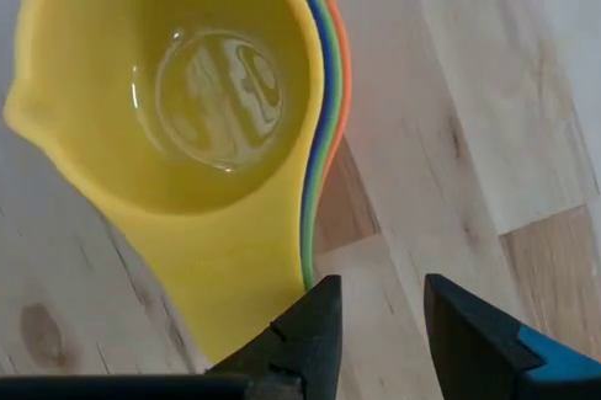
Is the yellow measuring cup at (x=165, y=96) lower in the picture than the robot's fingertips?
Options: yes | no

no

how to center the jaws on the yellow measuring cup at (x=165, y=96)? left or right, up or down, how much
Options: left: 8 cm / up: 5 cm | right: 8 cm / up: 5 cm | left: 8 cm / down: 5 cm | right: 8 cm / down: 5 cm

left: 8 cm / up: 5 cm

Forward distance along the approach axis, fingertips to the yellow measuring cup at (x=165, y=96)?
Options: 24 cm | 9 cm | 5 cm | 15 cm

5 cm

